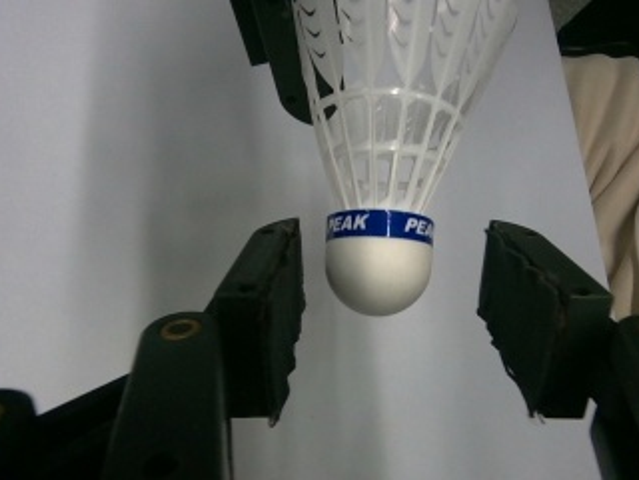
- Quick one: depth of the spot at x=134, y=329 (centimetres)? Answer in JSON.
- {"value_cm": 21.5}
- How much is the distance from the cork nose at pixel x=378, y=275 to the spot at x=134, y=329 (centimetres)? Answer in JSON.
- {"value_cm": 16.1}
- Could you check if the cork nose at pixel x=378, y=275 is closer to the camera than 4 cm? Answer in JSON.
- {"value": false}
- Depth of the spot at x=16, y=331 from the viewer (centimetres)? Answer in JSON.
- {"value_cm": 22.2}
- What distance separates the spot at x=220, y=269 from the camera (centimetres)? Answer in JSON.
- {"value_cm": 21.7}
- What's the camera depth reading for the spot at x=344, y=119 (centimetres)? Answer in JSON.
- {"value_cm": 9.7}
